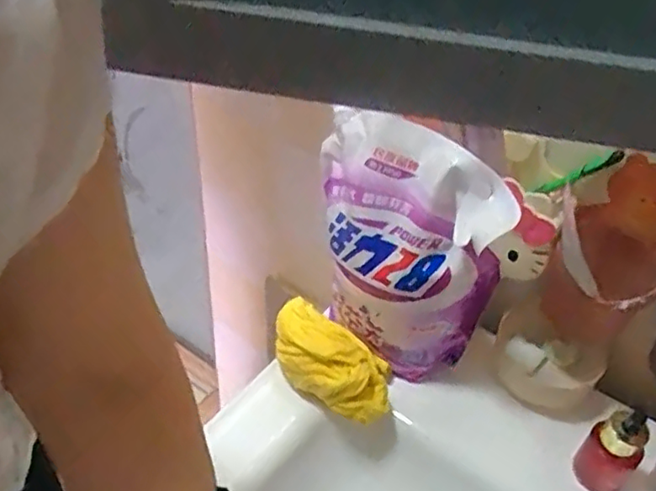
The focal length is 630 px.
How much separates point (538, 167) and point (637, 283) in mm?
140

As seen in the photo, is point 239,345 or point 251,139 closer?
point 251,139

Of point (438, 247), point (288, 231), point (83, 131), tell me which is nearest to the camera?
point (83, 131)

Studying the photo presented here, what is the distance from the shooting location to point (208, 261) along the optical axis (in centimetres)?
104.1

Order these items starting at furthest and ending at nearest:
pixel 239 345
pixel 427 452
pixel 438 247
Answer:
1. pixel 239 345
2. pixel 427 452
3. pixel 438 247

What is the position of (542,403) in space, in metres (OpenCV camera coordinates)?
(0.220, 0.163, 0.643)

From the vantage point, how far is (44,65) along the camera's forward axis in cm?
22.1

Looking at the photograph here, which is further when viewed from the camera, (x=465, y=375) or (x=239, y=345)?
(x=239, y=345)

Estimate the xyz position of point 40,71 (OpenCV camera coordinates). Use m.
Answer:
(-0.101, -0.061, 0.220)

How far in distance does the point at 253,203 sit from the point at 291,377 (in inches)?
14.44

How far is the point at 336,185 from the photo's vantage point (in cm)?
60.8

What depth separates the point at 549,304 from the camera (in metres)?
0.63

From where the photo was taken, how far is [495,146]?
611mm

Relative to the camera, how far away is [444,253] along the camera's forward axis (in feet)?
1.81

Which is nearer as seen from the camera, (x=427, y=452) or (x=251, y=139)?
(x=427, y=452)

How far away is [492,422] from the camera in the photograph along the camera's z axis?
2.072ft

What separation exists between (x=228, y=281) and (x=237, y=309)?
51mm

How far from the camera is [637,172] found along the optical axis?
1.804 ft

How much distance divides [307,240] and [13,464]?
1.584 ft

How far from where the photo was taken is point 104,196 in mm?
319

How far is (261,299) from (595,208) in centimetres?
56.8

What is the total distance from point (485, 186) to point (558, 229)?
0.10 metres

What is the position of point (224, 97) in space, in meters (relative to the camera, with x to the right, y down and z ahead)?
(-0.146, -0.208, 0.881)
